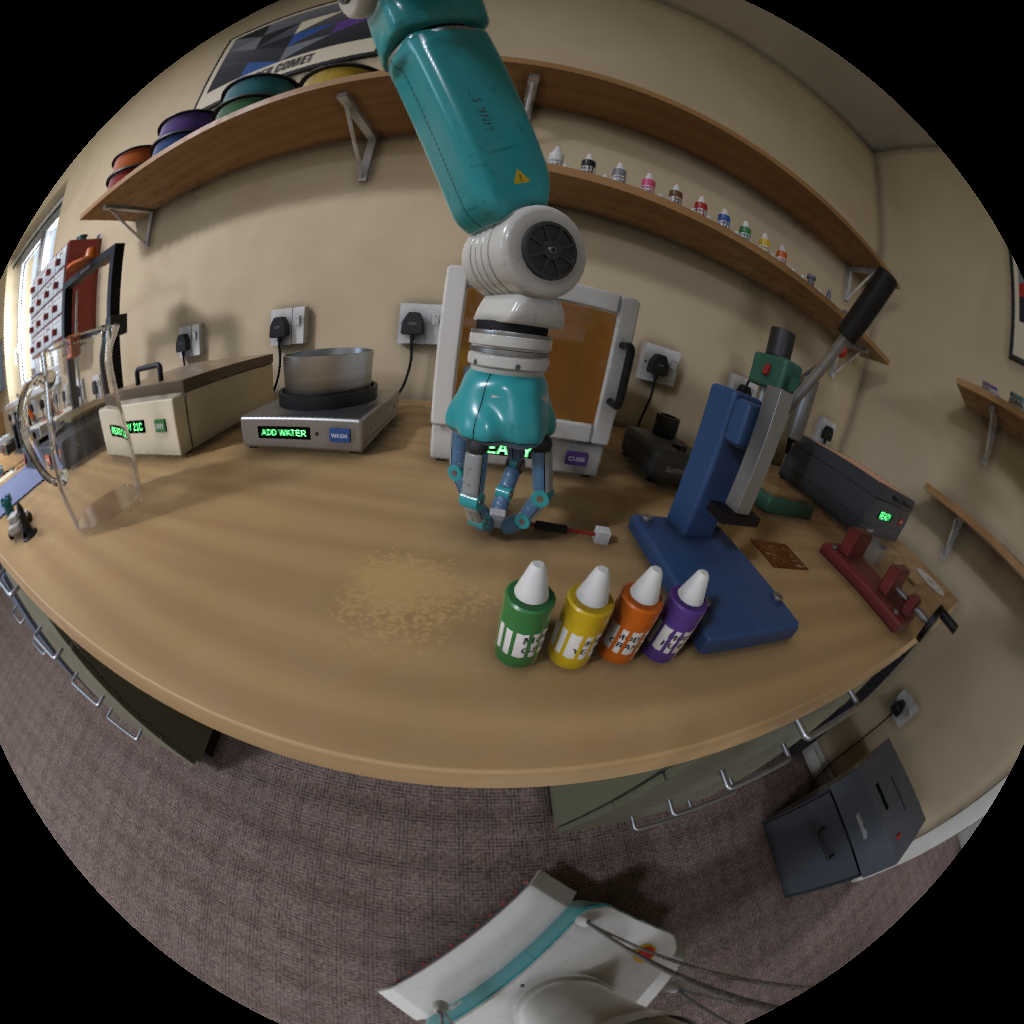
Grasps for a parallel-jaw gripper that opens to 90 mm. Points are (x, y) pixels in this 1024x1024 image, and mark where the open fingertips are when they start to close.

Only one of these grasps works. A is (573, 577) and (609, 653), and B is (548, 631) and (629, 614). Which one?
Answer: A

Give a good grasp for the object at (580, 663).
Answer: [[564, 570], [593, 666]]

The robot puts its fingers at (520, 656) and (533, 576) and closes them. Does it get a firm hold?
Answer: Yes

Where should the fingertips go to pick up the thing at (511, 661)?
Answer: [[493, 595], [561, 623]]

